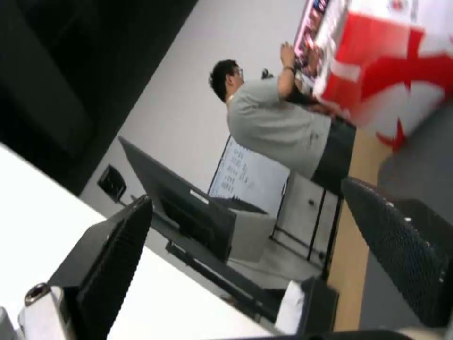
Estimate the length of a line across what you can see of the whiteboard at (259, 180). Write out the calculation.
Actual size: about 96.7 cm
Endpoints: (218, 165), (284, 190)
Apparent size = sqrt((284 - 218)^2 + (190 - 165)^2) = 71 px
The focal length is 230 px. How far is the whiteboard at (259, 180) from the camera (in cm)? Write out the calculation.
Distance = focal length * actual size / apparent size = 230 * 96.7 / 71 = 313.3 cm
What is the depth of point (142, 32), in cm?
376.6
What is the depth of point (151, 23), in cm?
385.5
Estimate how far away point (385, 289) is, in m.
0.547
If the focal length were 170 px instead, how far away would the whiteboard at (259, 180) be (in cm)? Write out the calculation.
Distance = focal length * actual size / apparent size = 170 * 96.7 / 71 = 231.5 cm
